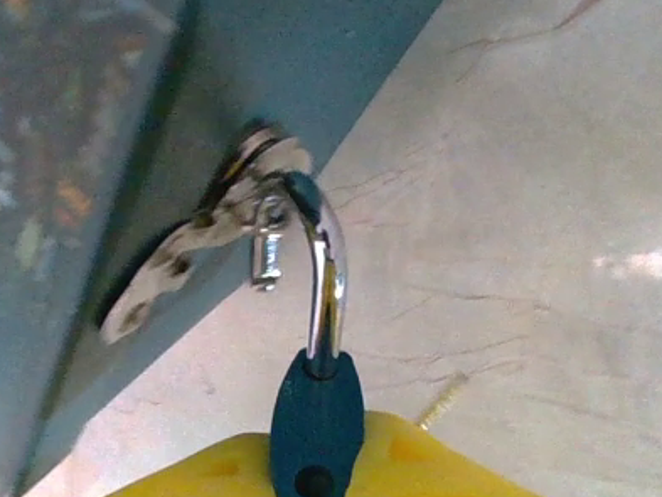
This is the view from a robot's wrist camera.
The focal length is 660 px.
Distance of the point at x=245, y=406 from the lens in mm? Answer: 206 mm
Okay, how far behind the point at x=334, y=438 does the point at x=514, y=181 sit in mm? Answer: 38 mm
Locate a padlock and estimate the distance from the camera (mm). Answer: x=315, y=416, 81 mm
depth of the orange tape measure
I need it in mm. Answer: not in the image
